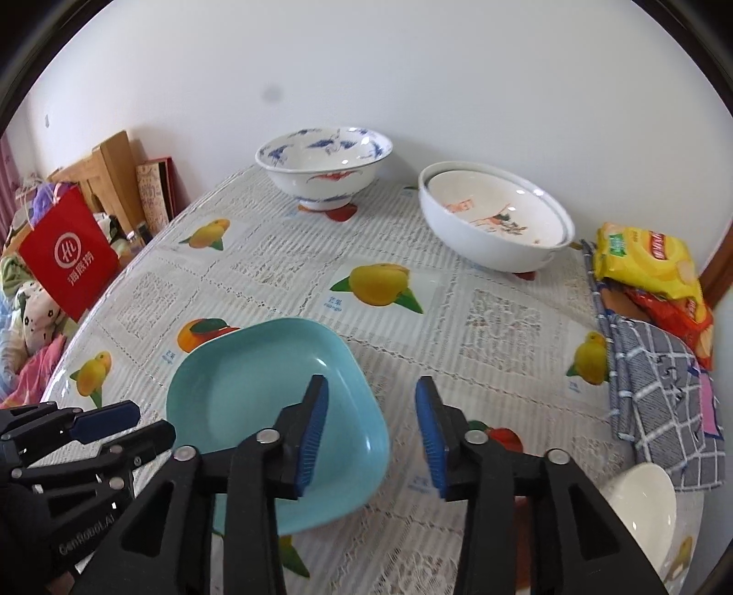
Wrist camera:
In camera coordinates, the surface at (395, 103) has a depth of 335 millimetres.
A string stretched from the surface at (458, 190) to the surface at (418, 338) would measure 231 millimetres.
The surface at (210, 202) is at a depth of 377 millimetres.
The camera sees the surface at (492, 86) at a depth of 268 millimetres.
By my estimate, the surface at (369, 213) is 359 millimetres from the camera.
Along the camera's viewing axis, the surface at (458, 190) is 350 millimetres out.
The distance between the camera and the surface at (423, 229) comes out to 345 millimetres.
